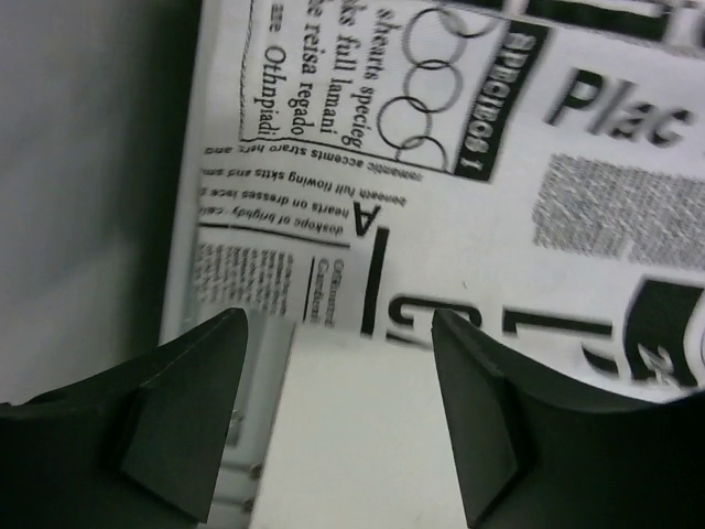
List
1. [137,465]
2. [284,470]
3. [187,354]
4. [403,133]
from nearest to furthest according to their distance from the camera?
[137,465]
[187,354]
[403,133]
[284,470]

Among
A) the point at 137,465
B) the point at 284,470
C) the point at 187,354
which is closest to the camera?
the point at 137,465

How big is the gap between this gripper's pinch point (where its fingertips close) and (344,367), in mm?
67

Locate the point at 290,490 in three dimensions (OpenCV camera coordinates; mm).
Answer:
(-34, 125, 237)

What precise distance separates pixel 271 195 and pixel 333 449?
14.0cm

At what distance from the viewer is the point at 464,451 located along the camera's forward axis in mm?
112

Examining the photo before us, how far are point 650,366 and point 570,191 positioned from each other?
0.10 metres

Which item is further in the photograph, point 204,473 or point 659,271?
point 659,271

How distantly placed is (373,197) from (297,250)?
37 millimetres

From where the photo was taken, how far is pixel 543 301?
188mm

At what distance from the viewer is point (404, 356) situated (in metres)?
0.20

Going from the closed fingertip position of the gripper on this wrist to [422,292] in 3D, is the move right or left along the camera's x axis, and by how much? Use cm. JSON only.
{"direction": "right", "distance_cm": 3.7}

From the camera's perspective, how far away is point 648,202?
0.563ft

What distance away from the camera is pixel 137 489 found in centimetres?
7.8

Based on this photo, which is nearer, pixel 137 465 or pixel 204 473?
pixel 137 465

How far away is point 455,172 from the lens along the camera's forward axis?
0.17 meters

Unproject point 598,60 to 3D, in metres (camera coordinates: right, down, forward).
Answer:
(0.084, -0.069, 0.144)

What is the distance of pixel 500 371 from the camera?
88mm

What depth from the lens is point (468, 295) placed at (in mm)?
187

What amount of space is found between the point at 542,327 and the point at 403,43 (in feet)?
0.43

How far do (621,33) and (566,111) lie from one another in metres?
0.03

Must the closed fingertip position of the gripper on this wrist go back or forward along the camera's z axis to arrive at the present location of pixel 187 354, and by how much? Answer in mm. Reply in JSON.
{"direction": "back", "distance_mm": 48}

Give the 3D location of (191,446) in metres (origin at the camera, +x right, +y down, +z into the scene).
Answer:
(-0.038, 0.044, 0.103)

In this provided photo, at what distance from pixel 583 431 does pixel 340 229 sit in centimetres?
13.0

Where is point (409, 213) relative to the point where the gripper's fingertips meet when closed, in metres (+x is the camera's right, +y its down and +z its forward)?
(0.029, -0.037, 0.024)

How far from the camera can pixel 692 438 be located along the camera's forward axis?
0.04 metres
